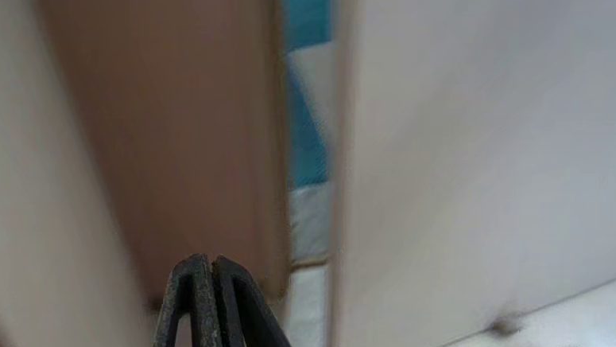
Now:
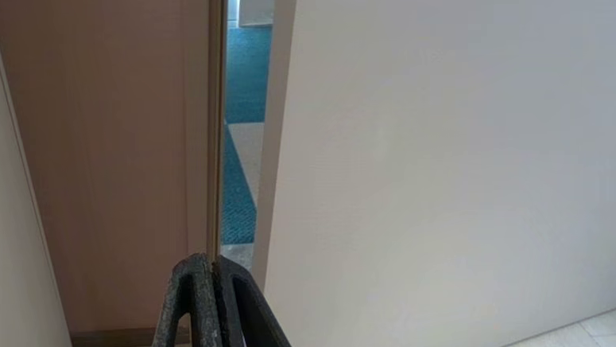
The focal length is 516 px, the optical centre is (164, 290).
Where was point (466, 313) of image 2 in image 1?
[576, 247]
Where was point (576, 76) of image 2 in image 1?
out of view
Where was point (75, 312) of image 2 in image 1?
[147, 277]
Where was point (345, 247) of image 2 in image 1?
[430, 195]
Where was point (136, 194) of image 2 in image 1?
[197, 154]
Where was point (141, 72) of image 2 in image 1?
[189, 24]
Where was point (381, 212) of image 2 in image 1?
[471, 154]
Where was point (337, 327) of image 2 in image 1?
[424, 278]
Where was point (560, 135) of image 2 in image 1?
out of view
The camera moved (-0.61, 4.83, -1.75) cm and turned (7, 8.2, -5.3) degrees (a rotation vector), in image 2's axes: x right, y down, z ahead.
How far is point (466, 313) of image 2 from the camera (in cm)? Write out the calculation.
Match in image 1: (576, 247)
Lens distortion: too large to triangulate
Estimated depth ≈ 88.3 cm
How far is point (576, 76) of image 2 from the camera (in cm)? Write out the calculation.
Match in image 1: out of view, so can't triangulate
Estimated depth ≈ 60.5 cm
